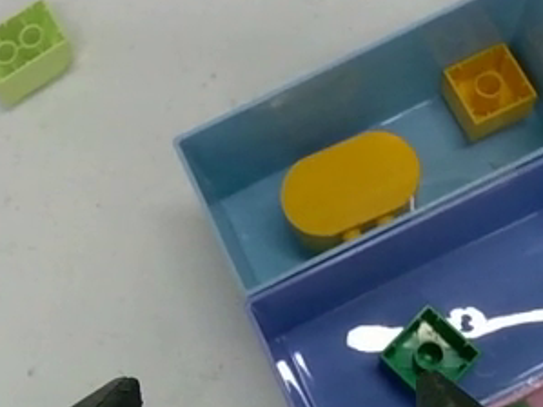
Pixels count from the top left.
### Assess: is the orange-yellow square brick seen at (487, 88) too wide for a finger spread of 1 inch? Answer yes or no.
Yes

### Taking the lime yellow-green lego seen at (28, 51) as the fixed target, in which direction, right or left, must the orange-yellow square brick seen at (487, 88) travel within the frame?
left

